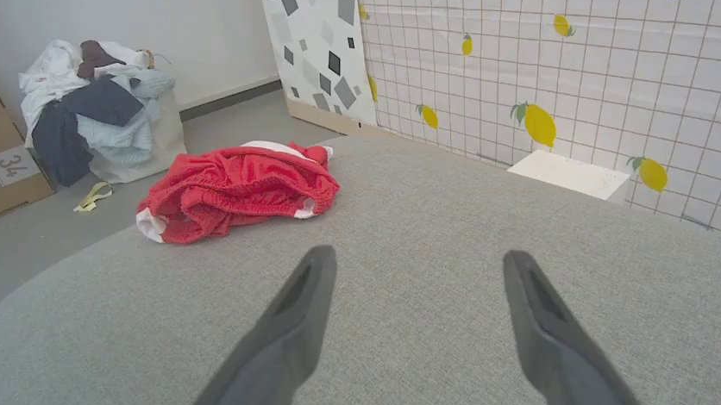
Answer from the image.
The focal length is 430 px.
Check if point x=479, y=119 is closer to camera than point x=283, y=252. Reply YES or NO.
NO
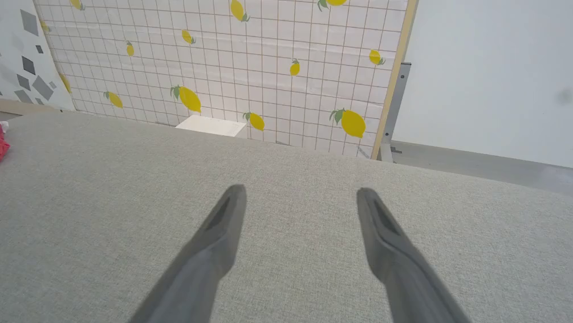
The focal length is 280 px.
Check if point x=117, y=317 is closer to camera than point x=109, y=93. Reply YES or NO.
YES
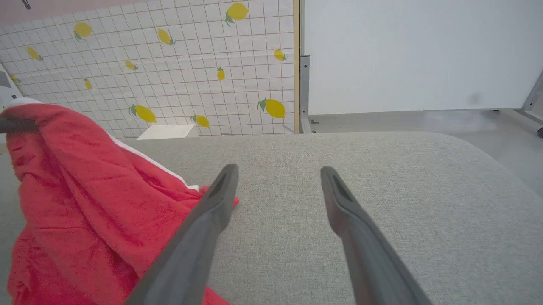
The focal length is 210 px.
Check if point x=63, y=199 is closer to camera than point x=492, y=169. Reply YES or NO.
YES
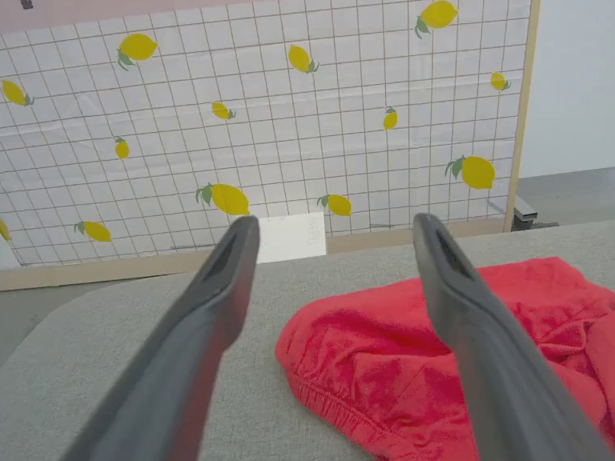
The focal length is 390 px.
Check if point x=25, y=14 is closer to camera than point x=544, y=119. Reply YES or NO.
YES
